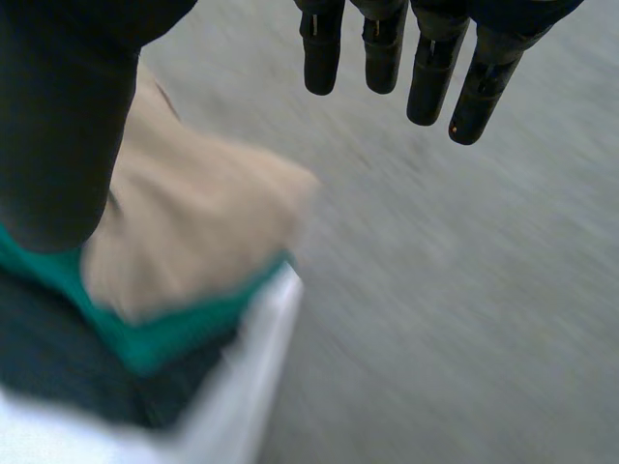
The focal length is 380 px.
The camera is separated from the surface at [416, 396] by 68.9 centimeters.
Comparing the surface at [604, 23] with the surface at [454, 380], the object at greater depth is the surface at [454, 380].
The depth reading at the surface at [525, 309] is 63.3 centimeters.
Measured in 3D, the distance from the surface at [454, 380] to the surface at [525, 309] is 17.5 centimeters.
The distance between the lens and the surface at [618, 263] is 60.2 centimeters.
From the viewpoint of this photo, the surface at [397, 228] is 62.0 centimeters away.
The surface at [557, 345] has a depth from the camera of 64.2 centimeters.
